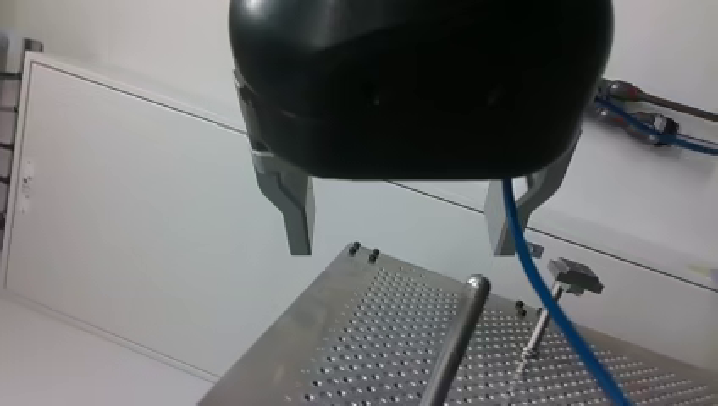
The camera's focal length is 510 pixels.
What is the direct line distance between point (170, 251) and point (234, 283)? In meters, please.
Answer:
A straight line from point (170, 251) to point (234, 283) would be 0.192 m long.
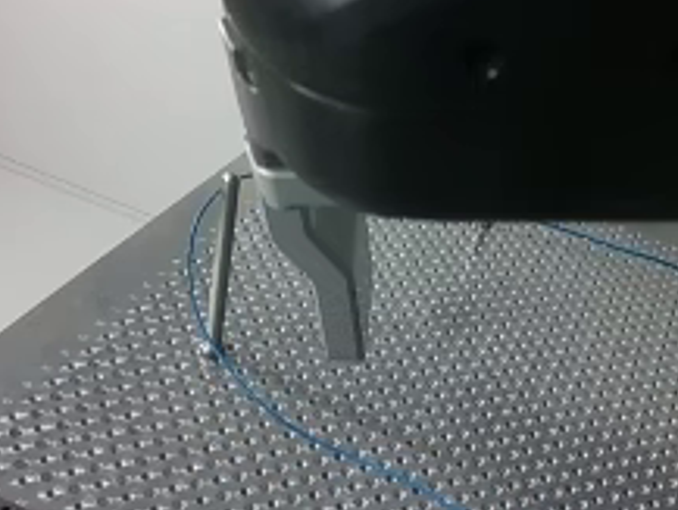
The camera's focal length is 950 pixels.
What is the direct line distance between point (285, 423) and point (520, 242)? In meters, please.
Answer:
A straight line from point (285, 423) to point (520, 242) would be 0.360 m long.
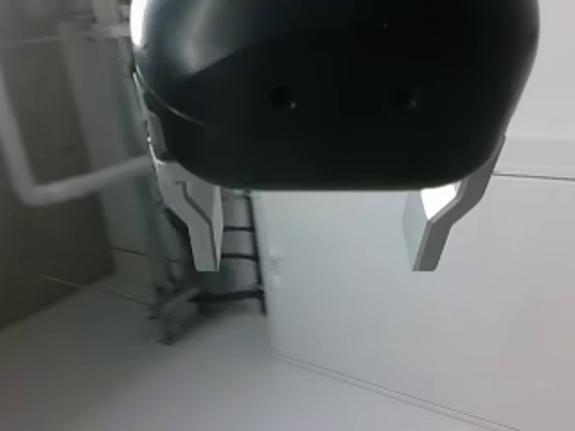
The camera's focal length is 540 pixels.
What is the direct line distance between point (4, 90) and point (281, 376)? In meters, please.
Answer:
A straight line from point (4, 90) to point (281, 376) would be 1.119 m long.
